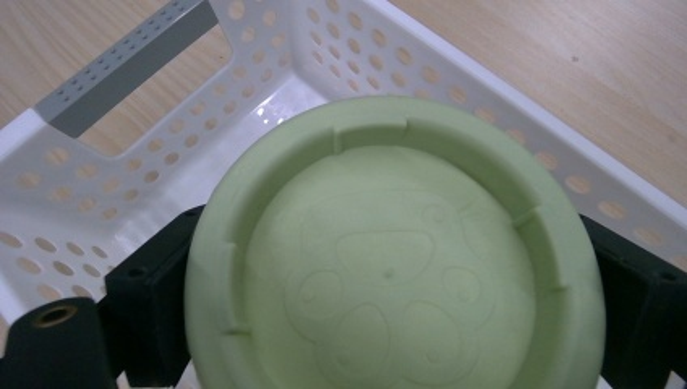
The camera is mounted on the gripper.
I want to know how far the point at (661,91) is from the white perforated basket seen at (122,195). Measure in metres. 0.313 m
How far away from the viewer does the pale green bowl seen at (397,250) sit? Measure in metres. 0.074 m
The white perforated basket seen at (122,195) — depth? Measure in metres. 0.180 m
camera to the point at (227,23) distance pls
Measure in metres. 0.161 m
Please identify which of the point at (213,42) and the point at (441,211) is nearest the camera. the point at (441,211)
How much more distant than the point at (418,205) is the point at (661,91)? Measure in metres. 0.132 m
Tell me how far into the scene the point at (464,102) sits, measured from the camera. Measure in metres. 0.142 m
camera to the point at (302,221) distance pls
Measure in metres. 0.076 m
